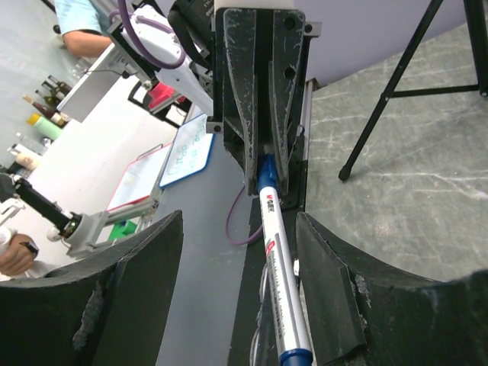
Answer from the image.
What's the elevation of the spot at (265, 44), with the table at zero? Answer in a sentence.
Relative to the table, the height of the spot at (265, 44) is 34.7 centimeters.
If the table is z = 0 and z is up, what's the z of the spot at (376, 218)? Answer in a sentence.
Relative to the table, the height of the spot at (376, 218) is 0.0 centimeters.
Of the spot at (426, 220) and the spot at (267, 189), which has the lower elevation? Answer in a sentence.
Of the spot at (426, 220) and the spot at (267, 189), the spot at (426, 220) is lower.
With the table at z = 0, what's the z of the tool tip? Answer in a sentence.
The tool tip's height over the table is 32.7 centimeters.
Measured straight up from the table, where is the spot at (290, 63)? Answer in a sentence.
Measured up from the table, the spot at (290, 63) is at 33.1 centimeters.
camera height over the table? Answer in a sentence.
The lens's height over the table is 42.3 centimeters.
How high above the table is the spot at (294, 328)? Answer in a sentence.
Relative to the table, the height of the spot at (294, 328) is 32.8 centimeters.
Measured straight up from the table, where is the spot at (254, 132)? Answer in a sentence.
The spot at (254, 132) is 32.5 centimeters above the table.
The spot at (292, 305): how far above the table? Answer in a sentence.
Relative to the table, the height of the spot at (292, 305) is 32.6 centimeters.
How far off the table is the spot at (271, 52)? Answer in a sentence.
Measured up from the table, the spot at (271, 52) is at 34.2 centimeters.
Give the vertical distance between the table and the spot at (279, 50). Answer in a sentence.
The spot at (279, 50) is 34.1 centimeters above the table.
